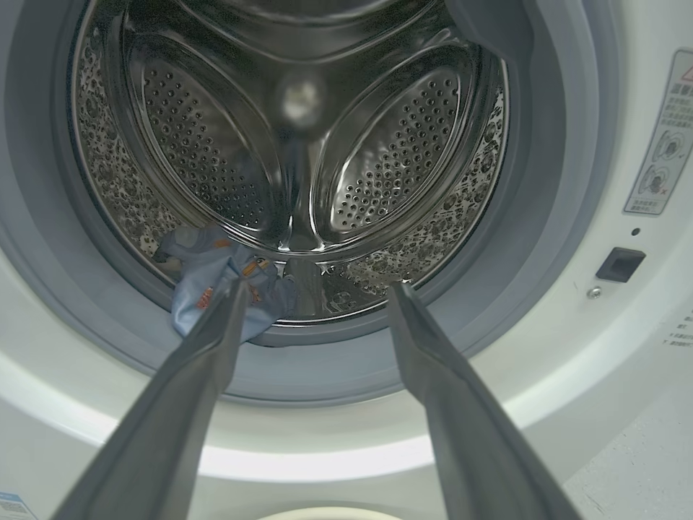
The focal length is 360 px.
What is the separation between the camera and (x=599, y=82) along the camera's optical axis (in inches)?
6.30

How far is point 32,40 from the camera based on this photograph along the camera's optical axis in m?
0.15

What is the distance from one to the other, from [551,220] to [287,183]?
16.66 inches

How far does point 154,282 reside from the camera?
297mm

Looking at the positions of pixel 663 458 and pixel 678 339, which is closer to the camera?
pixel 678 339

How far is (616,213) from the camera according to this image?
0.673ft

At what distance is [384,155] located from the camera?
1.746ft

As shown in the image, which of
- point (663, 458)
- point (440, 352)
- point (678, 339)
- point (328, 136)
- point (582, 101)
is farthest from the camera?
point (663, 458)

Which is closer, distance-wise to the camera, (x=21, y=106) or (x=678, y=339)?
(x=21, y=106)

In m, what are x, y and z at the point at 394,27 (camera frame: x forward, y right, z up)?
(0.422, 0.058, 0.280)

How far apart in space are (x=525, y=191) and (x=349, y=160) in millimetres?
356

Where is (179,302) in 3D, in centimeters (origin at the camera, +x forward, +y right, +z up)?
(29.2, -13.9, -3.6)

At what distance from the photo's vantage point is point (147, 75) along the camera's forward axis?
43.8cm

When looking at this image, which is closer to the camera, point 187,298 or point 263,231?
point 187,298

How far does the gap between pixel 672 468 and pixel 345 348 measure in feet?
2.69

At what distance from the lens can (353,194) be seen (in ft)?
1.87

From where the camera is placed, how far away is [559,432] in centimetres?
29.8

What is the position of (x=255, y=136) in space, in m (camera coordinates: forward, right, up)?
(0.511, -0.133, 0.179)

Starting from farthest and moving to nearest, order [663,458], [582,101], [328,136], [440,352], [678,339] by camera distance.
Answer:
[663,458] > [328,136] > [678,339] > [582,101] > [440,352]

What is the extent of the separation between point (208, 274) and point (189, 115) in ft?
0.94

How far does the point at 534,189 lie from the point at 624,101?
5.8cm

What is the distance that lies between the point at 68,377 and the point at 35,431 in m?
0.06

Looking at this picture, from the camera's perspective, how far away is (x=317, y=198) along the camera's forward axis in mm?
573
